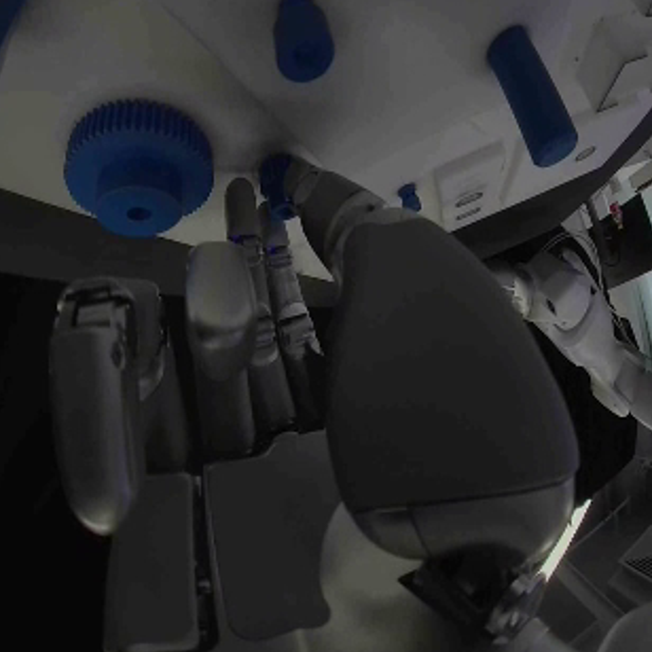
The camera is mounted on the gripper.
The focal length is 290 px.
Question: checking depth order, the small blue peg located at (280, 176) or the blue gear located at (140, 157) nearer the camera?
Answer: the blue gear

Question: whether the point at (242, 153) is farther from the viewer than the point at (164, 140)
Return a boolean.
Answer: true

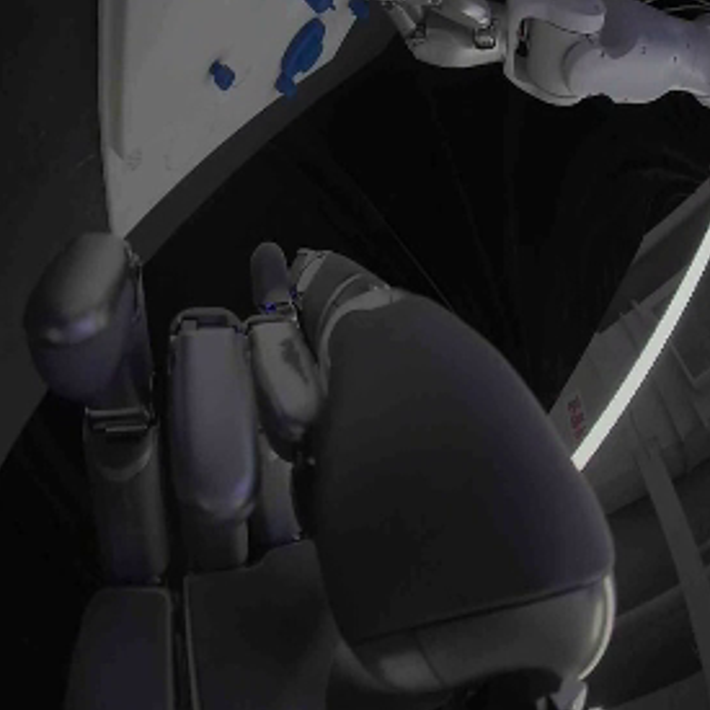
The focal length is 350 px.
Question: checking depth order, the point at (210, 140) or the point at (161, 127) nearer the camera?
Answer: the point at (161, 127)

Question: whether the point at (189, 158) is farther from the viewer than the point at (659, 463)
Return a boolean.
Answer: false

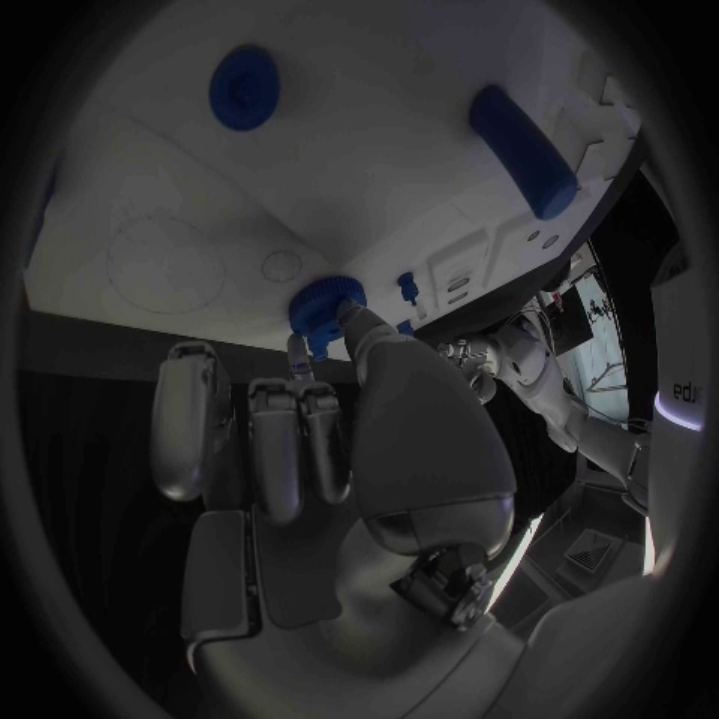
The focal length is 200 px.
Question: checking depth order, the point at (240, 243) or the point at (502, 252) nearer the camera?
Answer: the point at (240, 243)

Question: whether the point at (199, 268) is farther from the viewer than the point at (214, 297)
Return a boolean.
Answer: false

